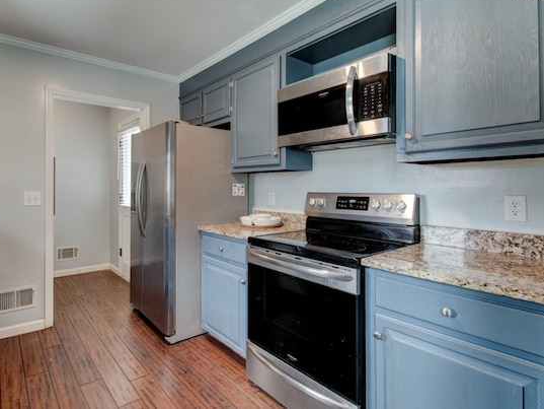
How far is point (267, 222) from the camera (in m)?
2.428
